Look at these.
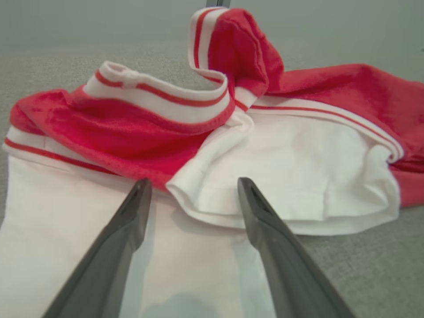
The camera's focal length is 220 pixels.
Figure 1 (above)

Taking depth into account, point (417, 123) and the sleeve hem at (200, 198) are 0.162 metres apart.
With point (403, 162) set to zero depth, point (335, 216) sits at -0.037 metres.
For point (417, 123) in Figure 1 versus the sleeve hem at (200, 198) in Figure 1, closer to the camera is the sleeve hem at (200, 198) in Figure 1.
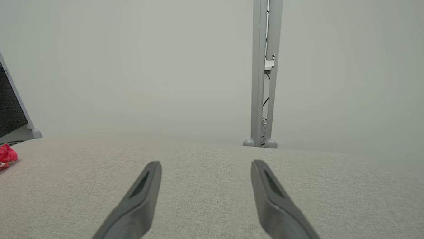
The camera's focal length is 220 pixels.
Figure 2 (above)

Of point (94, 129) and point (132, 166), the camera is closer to point (132, 166).
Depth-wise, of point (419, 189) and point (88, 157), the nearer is point (419, 189).
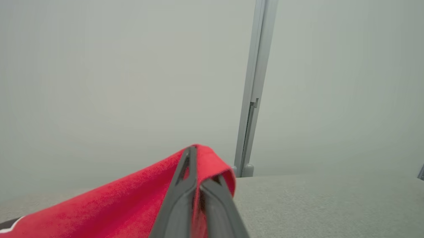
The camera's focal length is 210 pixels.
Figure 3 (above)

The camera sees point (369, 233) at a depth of 0.334 metres.
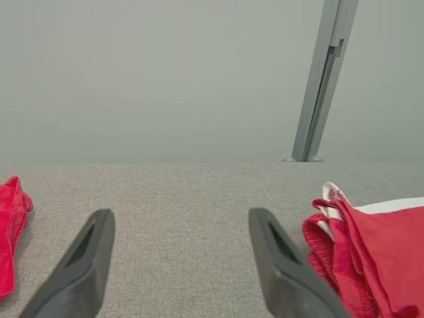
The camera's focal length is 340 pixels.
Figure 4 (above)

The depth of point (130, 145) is 0.766 metres.
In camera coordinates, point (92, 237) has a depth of 0.088 metres.
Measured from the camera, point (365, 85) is 0.782 metres away.
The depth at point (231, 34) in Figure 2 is 0.657 metres.
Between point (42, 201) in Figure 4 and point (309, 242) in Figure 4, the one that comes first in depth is point (309, 242) in Figure 4.
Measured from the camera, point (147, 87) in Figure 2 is 0.777 metres away.
